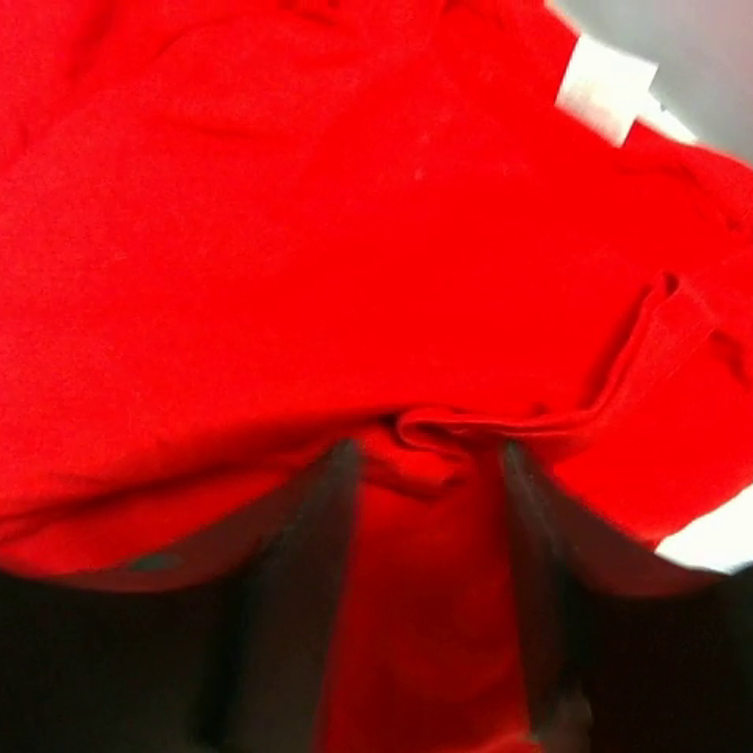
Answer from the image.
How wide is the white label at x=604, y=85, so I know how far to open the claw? around 2.6 cm
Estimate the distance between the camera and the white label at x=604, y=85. around 19.1 cm
